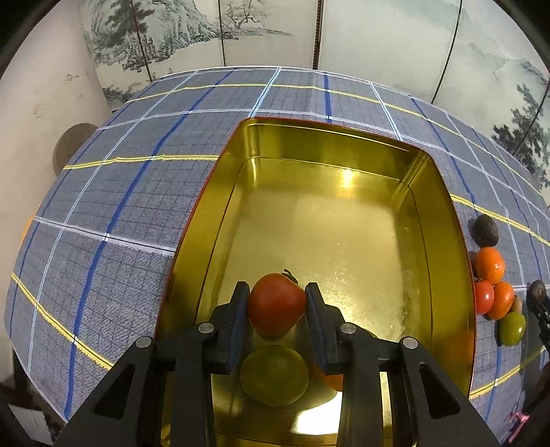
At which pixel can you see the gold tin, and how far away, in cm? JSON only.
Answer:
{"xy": [443, 192], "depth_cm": 12.7}

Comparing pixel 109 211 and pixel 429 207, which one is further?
pixel 109 211

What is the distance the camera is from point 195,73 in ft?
1.233

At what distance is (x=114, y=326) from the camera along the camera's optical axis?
0.120 m

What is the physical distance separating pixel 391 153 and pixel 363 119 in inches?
5.20

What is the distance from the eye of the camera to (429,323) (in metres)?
0.121

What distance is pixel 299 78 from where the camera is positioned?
331 millimetres

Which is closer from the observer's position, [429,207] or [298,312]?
[298,312]

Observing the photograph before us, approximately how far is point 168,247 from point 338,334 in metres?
0.141

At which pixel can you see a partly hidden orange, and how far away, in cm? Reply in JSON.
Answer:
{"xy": [333, 380], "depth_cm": 9.1}

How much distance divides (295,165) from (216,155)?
3.34 inches

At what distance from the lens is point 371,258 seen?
151mm

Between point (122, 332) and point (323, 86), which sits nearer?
point (122, 332)

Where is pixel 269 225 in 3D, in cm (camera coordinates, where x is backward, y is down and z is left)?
(-16.5, -0.6, 0.5)

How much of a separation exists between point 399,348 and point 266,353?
0.206 ft

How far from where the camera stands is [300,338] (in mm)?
124

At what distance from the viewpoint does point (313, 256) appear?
152mm

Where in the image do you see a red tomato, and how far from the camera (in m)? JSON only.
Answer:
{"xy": [276, 307], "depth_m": 0.098}

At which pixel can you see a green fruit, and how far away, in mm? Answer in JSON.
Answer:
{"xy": [275, 374], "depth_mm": 85}

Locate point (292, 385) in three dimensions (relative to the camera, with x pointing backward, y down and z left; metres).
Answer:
(-0.084, 0.075, -0.009)

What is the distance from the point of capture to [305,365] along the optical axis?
9.3 cm
